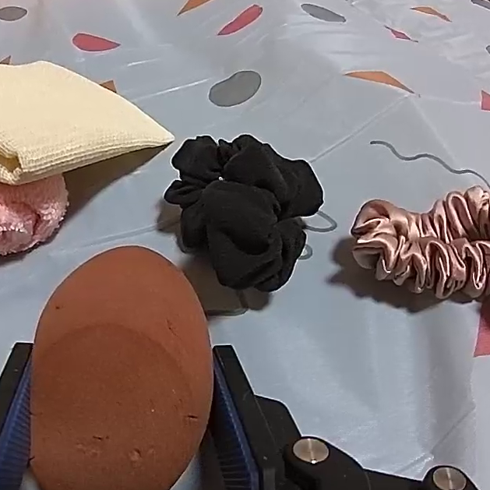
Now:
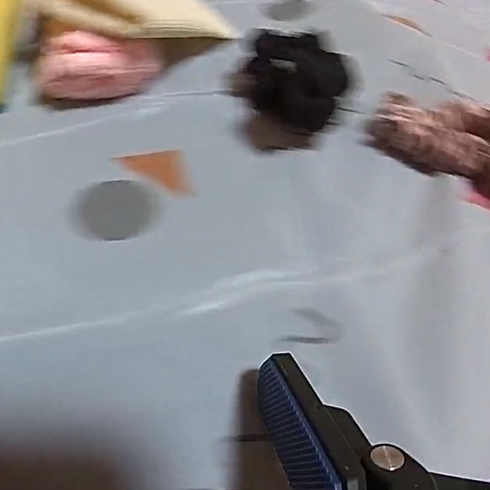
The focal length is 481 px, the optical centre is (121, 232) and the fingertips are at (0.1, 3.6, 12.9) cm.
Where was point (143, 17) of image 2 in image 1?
[24, 158]
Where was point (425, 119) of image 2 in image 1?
[417, 230]
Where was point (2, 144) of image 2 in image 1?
out of view
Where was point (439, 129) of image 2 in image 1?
[436, 242]
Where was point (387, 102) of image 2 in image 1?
[366, 217]
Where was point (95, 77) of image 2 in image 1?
out of view
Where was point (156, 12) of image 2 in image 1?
[46, 143]
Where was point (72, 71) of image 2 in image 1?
out of view
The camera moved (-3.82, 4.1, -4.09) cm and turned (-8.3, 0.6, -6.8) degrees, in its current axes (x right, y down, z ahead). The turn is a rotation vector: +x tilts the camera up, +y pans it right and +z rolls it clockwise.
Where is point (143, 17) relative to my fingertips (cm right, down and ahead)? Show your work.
Match in image 1: (24, 158)
Lens distortion: large, but it has little effect on this depth
With the camera's turn undone = (24, 158) rotated by (8.3, -0.6, 6.8) degrees = (29, 73)
Disparity in x = 29 - 143 = -114 px
Pixels from centre = 29 - 121 = -92 px
Depth = (focal length * move right - pixels from centre * move ahead) / disparity = (481 * (-3.82) - (-92) * (-4.09)) / (-114) = (-1837.42 - 376.28) / (-114) = -2213.7 / (-114) = 19.4 cm
Right of the camera ≈ 1.0 cm
Down from the camera ≈ -9.4 cm
Offset = (right, down, depth) - fingertips = (1.0, -9.4, 19.4) - (0.1, 3.6, 12.9) = (0.9, -13.0, 6.5) cm
Between the fingers? no
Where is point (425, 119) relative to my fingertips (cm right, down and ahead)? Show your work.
Match in image 1: (417, 230)
Lens distortion: too large to triangulate
Estimated depth ≈ 16.9 cm
Right of the camera ≈ 12.8 cm
Down from the camera ≈ -4.8 cm
Offset = (right, down, depth) - fingertips = (12.8, -4.8, 16.9) - (0.1, 3.6, 12.9) = (12.7, -8.4, 4.0) cm
Between the fingers? no
